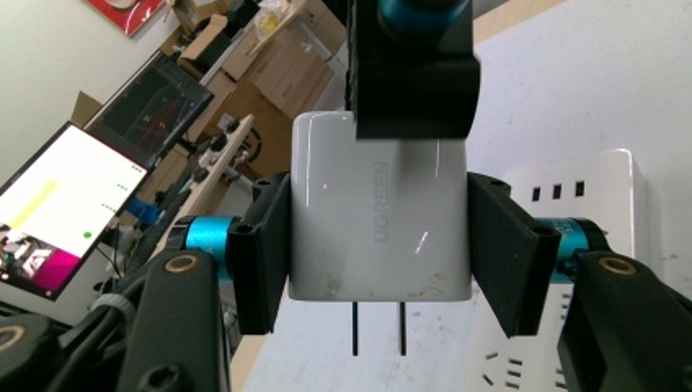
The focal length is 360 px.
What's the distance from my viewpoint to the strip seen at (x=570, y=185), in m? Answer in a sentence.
Along the camera's viewing axis, the strip seen at (x=570, y=185) is 0.240 meters out.

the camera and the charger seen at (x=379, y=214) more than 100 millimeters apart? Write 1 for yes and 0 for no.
0

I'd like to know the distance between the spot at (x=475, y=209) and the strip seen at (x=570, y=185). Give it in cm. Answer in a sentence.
From the spot at (x=475, y=209) to the strip seen at (x=570, y=185) it is 19.7 centimeters.

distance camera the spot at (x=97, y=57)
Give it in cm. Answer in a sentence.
From where the picture was taken, the spot at (x=97, y=57) is about 222.4 centimeters away.

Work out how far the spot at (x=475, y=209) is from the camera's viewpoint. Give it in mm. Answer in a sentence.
Measured from the camera, the spot at (x=475, y=209) is 85 millimeters away.

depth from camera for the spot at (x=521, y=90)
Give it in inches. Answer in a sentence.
Seen from the camera, the spot at (x=521, y=90) lies at a depth of 14.7 inches.

